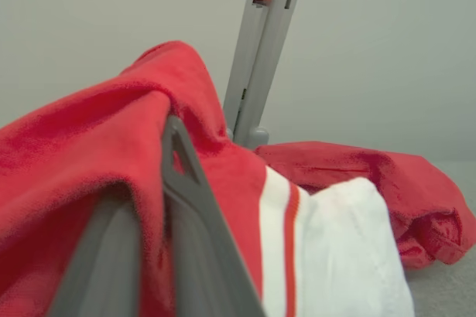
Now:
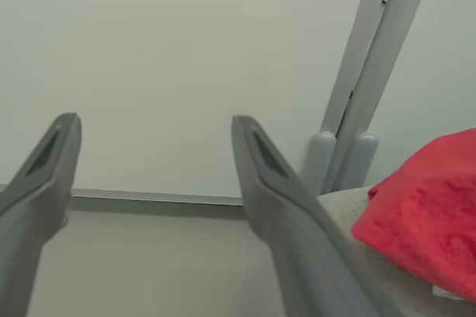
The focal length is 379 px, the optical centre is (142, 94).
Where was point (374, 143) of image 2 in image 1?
[265, 137]
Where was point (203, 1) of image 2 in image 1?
[107, 9]
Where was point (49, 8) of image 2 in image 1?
out of view
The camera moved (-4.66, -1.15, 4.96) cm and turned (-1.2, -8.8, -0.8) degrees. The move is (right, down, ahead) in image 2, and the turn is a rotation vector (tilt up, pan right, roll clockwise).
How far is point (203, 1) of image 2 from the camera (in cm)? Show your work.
In image 1: (107, 9)
Lens distortion: small
Without the rotation = (107, 9) rotated by (1.2, 8.8, 0.8) degrees = (167, 1)
Shift in x = 167 - 203 = -36 px
Pixels from centre = 167 - 142 = 25 px
Depth = (focal length * move right - pixels from centre * move ahead) / shift = (379 * (-4.66) - 25 * 4.96) / (-36) = (-1766.14 - 124) / (-36) = -1890.14 / (-36) = 52.5 cm
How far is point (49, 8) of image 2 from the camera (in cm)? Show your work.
In image 1: out of view, so can't triangulate
Depth ~ 54.3 cm
